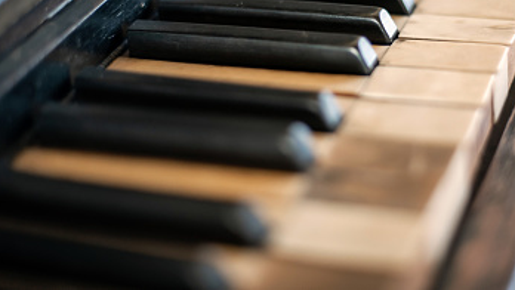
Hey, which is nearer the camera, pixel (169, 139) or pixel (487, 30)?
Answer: It looks like pixel (169, 139) is nearer.
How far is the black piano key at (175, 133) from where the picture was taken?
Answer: Somewhere near 16.1 in.
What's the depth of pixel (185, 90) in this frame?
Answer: Pixel (185, 90) sits about 17.2 in away.
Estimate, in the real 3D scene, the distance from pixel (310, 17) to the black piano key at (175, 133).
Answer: 4.0 in or so.
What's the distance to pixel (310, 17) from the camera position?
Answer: Somewhere near 19.4 in.
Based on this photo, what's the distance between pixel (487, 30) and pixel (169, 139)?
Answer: Best guess: 5.6 in.
